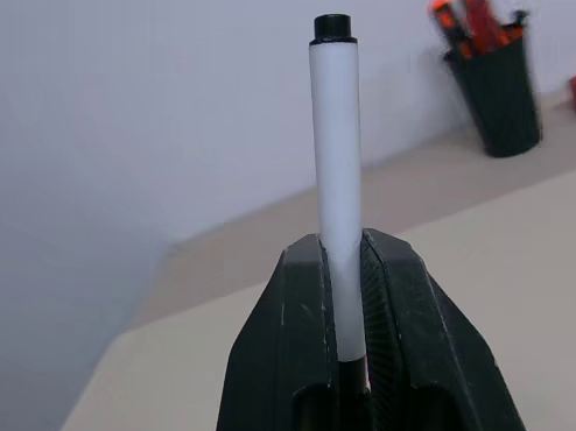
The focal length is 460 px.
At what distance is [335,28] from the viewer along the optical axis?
0.285 feet

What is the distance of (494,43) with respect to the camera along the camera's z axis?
0.423 meters

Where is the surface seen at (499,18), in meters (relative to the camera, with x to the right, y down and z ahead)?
(0.247, -0.231, 0.522)

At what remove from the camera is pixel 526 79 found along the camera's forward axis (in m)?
0.447

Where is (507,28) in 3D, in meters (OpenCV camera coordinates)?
(0.220, -0.188, 0.448)

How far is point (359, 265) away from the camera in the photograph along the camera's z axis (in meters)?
0.094

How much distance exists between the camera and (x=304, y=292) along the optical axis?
71mm

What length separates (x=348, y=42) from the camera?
0.288 ft

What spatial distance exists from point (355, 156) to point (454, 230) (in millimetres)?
356

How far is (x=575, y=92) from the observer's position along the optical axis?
475mm

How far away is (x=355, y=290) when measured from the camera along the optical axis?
9.3 cm

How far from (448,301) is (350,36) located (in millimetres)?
53

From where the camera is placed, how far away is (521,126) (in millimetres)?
464

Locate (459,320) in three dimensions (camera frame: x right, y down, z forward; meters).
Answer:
(0.026, 0.016, 0.068)

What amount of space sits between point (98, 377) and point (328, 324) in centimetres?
50.4
